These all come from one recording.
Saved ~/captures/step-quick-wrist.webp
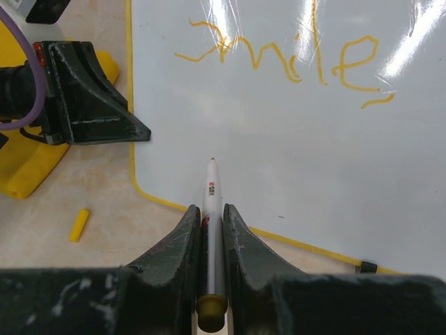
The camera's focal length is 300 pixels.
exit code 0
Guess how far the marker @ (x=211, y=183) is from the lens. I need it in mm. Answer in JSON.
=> {"value_mm": 177}
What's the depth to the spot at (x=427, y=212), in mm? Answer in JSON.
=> {"value_mm": 241}
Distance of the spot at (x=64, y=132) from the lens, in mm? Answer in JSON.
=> {"value_mm": 308}
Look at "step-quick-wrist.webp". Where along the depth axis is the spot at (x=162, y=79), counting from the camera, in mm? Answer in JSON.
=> {"value_mm": 284}
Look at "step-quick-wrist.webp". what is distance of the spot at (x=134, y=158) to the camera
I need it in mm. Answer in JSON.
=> {"value_mm": 332}
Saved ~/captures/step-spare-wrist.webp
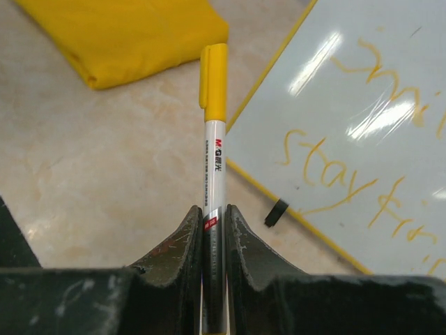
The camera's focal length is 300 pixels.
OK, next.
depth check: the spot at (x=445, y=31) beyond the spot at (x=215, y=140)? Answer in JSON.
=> {"value": true}
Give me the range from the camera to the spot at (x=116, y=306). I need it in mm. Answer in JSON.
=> {"value_mm": 33}
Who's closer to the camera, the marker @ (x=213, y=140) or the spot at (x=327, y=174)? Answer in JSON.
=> {"value": "marker @ (x=213, y=140)"}
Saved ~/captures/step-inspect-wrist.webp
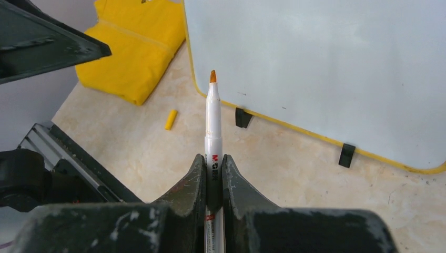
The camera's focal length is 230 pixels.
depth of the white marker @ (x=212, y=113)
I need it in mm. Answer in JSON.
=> {"value_mm": 121}
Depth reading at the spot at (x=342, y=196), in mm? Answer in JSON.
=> {"value_mm": 278}
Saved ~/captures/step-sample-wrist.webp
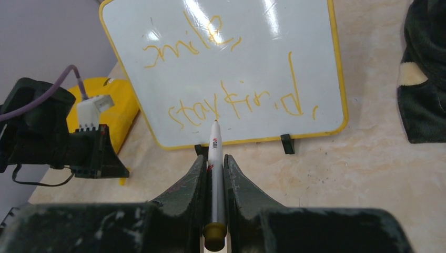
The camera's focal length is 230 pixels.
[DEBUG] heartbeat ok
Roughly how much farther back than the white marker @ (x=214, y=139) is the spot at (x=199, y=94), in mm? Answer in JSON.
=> {"value_mm": 200}
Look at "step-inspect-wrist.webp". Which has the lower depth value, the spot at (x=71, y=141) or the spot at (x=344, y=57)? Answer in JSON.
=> {"value": "spot at (x=344, y=57)"}
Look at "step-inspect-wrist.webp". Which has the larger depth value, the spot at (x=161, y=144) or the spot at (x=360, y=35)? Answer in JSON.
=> {"value": "spot at (x=161, y=144)"}
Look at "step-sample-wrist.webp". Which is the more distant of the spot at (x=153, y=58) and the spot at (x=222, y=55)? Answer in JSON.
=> {"value": "spot at (x=153, y=58)"}
